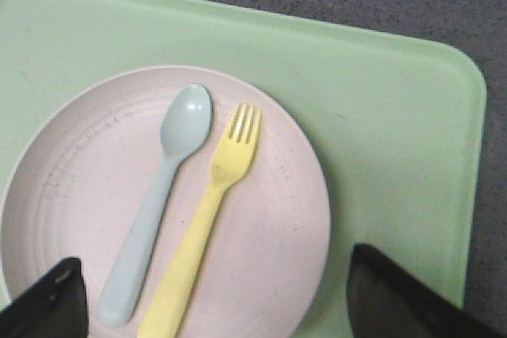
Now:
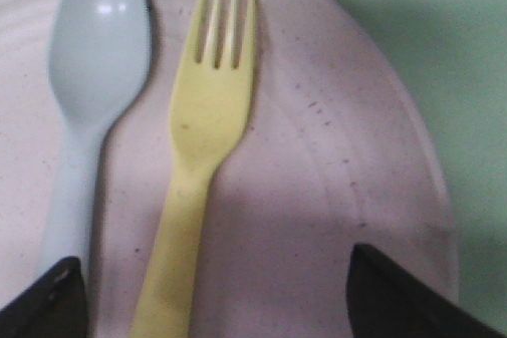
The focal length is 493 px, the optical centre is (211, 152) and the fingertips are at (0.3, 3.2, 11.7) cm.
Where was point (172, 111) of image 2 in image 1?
[212, 159]
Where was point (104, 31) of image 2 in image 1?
[189, 117]
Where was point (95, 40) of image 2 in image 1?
[184, 120]
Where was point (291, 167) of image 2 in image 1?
[266, 195]
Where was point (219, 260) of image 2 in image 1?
[222, 234]
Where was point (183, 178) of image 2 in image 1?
[211, 189]
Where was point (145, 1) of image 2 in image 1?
[210, 107]
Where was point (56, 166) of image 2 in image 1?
[153, 175]
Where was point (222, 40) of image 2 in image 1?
[242, 130]
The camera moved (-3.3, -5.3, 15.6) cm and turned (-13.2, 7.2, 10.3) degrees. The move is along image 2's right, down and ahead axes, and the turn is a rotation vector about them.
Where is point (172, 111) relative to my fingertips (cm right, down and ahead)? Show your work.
Same point in image 1: (212, 159)
Lens distortion: small
With the camera's turn undone = (212, 159) rotated by (13.2, -7.2, -10.3) degrees = (140, 49)
Disparity in y = 49 − 111 = -62 px
Pixels from centre = 49 − 152 = -103 px
Depth = (focal length × move down − pixels from centre × move ahead) / disparity = (493 × (-5.3) − (-103) × 15.6) / (-62) = (-2612.9 − (-1606.8)) / (-62) = -1006.1 / (-62) = 16.2 cm
Right of the camera = (x − centre x) × depth / focal length = (172 − 211) × 16.2 / 493 = -1.3 cm
Down from the camera = (y − centre y) × depth / focal length = (111 − 152) × 16.2 / 493 = -1.3 cm
Offset = (right, down, depth) − fingertips = (-1.3, -1.3, 16.2) − (0.3, 3.2, 11.7) = (-1.6, -4.5, 4.5) cm
Is that point where the fingertips would close? no
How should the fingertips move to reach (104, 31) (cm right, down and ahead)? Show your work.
Same point in image 1: (189, 117)
Lens distortion: small, but the shift is too small to rely on once the turn is undone
Depth ≈ 15.8 cm
Right of the camera = (x − centre x) × depth / focal length = (104 − 211) × 15.8 / 493 = -3.4 cm
Down from the camera = (y − centre y) × depth / focal length = (31 − 152) × 15.8 / 493 = -3.9 cm
Offset = (right, down, depth) − fingertips = (-3.4, -3.9, 15.8) − (0.3, 3.2, 11.7) = (-3.7, -7.1, 4.1) cm
Is that point where the fingertips would close? no
